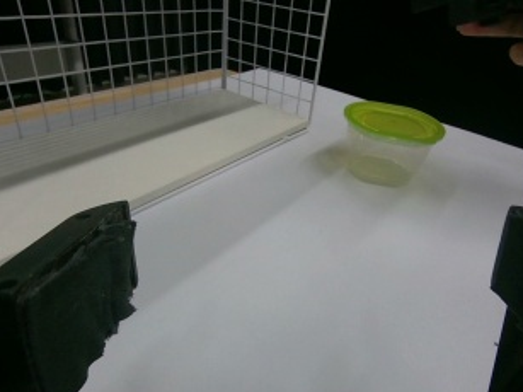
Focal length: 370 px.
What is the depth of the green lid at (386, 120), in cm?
36.3
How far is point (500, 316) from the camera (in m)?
0.255
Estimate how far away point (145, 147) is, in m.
0.369
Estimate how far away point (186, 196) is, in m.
0.332
